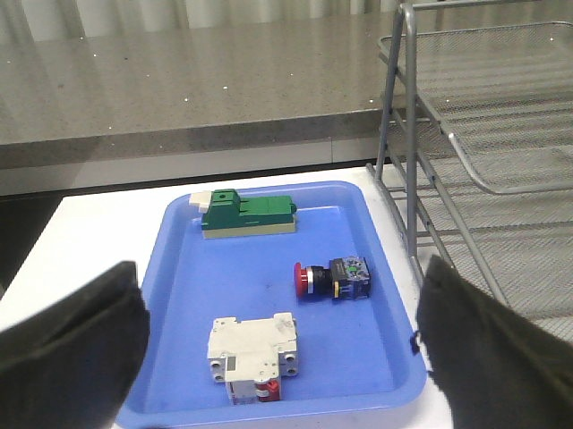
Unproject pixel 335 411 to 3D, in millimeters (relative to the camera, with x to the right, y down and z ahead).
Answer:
(36, 164, 334)

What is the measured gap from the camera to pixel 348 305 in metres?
0.453

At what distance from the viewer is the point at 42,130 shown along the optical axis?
2.144 ft

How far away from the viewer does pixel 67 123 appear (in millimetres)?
670

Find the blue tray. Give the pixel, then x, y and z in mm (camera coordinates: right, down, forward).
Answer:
(269, 394), at (-15, 163, 359)

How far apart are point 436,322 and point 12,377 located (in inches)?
3.28

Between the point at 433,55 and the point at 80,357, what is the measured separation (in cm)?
61.2

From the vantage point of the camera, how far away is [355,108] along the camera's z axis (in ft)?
2.097

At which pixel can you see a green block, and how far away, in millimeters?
(247, 215), 543 millimeters

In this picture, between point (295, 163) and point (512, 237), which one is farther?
point (295, 163)

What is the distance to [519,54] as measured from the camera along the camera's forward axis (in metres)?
0.588

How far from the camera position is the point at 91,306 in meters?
0.083

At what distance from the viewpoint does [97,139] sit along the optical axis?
0.632 metres

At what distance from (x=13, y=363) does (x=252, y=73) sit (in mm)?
787

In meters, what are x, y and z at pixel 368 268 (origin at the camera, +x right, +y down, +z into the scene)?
(0.087, 0.079, 0.470)

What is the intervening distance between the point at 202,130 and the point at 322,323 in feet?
1.104

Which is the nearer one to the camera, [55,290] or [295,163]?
[55,290]

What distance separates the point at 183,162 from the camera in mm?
666
